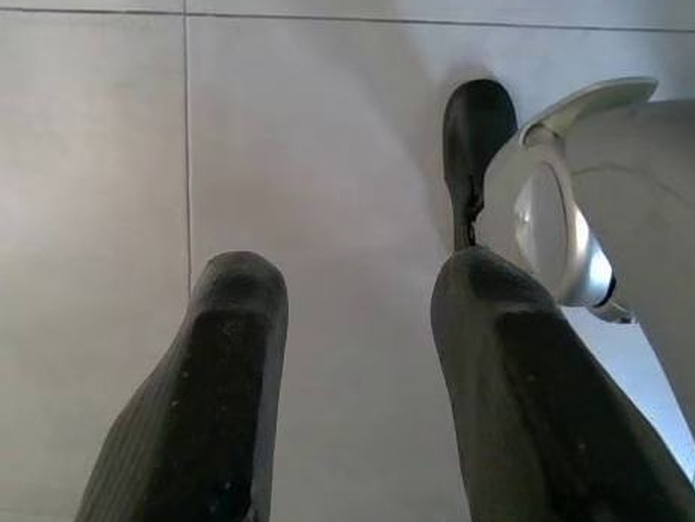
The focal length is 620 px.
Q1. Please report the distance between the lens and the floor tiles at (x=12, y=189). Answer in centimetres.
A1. 60.3 centimetres.

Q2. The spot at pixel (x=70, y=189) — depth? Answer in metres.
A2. 0.603 metres.

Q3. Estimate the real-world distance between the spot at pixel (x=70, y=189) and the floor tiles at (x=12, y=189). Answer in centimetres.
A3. 6.0 centimetres.

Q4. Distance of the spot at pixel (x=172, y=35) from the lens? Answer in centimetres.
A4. 56.5 centimetres.

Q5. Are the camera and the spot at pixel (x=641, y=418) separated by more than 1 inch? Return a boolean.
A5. True

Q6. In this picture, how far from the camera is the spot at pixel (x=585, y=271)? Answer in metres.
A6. 0.261 metres.

